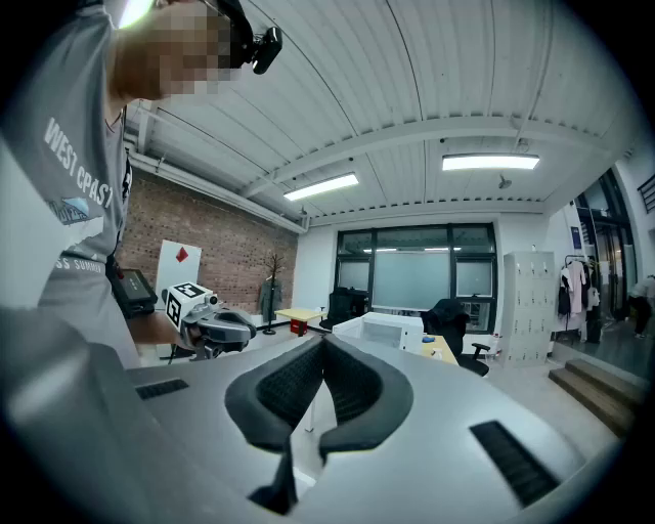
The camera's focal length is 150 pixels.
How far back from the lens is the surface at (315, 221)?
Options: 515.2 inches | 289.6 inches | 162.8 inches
162.8 inches
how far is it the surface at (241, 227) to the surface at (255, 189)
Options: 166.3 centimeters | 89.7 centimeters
89.7 centimeters
